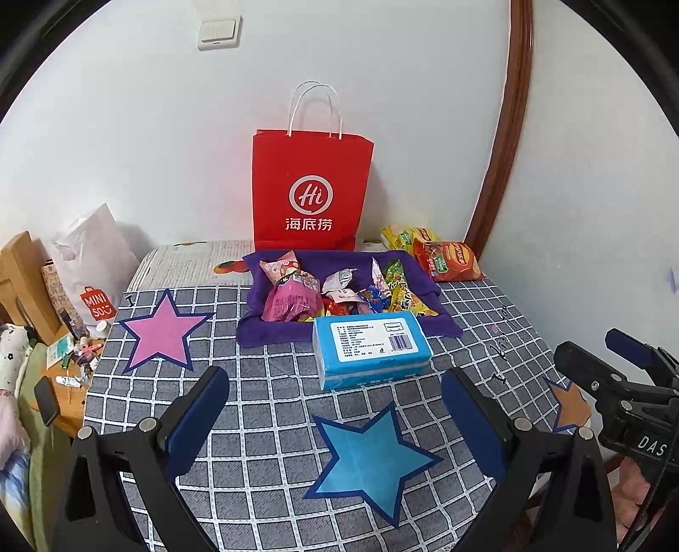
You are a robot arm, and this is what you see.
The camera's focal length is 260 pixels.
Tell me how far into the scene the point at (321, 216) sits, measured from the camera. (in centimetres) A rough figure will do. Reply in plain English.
In camera coordinates, the point at (321, 216) has a depth of 52 cm.

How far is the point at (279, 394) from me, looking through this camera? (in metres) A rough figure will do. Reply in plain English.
The camera is separated from the point at (279, 394) by 0.33 m.

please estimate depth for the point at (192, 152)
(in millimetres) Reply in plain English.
The camera is separated from the point at (192, 152) by 449 mm.

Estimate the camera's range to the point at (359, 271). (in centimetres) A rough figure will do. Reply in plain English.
The point at (359, 271) sits 56 cm from the camera.

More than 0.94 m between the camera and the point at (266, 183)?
No.

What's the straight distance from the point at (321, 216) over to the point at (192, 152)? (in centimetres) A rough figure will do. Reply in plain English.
Going straight from the point at (321, 216) to the point at (192, 152) covers 33 cm.

